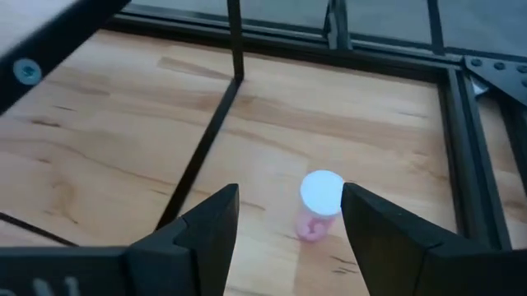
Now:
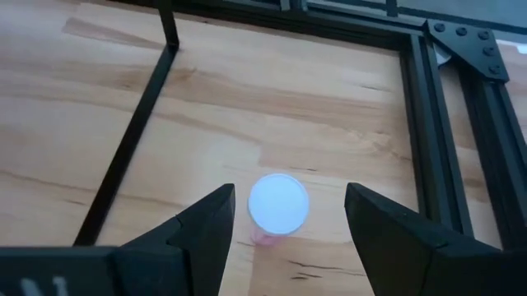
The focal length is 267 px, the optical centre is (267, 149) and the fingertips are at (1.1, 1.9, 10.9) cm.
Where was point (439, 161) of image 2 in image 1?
[475, 180]
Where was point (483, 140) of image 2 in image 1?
[524, 164]
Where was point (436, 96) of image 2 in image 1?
[473, 122]
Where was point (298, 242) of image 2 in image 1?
[339, 241]
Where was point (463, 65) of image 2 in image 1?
[501, 95]
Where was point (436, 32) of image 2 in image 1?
[472, 66]
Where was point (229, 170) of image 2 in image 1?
[280, 178]
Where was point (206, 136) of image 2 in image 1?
[262, 149]
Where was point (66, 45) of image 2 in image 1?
[158, 76]
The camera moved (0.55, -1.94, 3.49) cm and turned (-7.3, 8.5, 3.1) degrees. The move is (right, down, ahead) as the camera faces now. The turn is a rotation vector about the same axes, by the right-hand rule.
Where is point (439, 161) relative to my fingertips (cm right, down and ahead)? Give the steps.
Match in image 1: (475, 180)
Lens distortion: small
Without the rotation = (475, 180) rotated by (7.3, -8.5, -3.1) degrees = (417, 135)
Shift in y = 135 - 161 = -26 px
Pixels from centre = 135 - 149 = -14 px
Depth = (focal length * move down - pixels from centre * move ahead) / shift = (267 * (-1.94) - (-14) * 3.49) / (-26) = (-517.98 - (-48.86)) / (-26) = -469.12 / (-26) = 18.0 cm
Right of the camera = (x - centre x) * depth / focal length = (439 - 267) * 18.0 / 267 = 11.6 cm
Down from the camera = (y - centre y) * depth / focal length = (161 - 149) * 18.0 / 267 = 0.8 cm
From the fingertips = (right, down, depth) - fingertips = (11.6, 0.8, 18.0) - (1.1, 1.9, 10.9) = (10.5, -1.1, 7.1) cm
Between the fingers? no
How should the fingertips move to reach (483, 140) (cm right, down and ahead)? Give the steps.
Match in image 1: (524, 164)
Lens distortion: small
Without the rotation = (524, 164) rotated by (7.3, -8.5, -3.1) degrees = (457, 119)
Shift in x = 457 - 483 = -26 px
Pixels from centre = 457 - 267 = 190 px
Depth = (focal length * move right - pixels from centre * move ahead) / shift = (267 * 0.55 - 190 * 3.49) / (-26) = (146.85 - 663.1) / (-26) = -516.25 / (-26) = 19.9 cm
Right of the camera ~ 16.4 cm
Down from the camera ~ -0.7 cm
From the fingertips = (right, down, depth) - fingertips = (16.4, -0.7, 19.9) - (1.1, 1.9, 10.9) = (15.3, -2.6, 9.0) cm
Between the fingers? no
